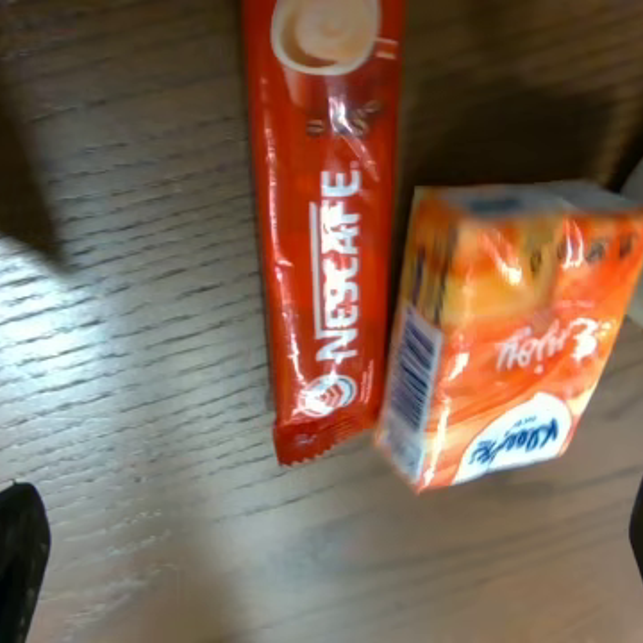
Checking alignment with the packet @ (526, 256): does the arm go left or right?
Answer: right
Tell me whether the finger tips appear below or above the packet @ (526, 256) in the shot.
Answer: below
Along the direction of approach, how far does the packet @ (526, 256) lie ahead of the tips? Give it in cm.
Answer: 3.8
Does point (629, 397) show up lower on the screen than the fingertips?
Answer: no
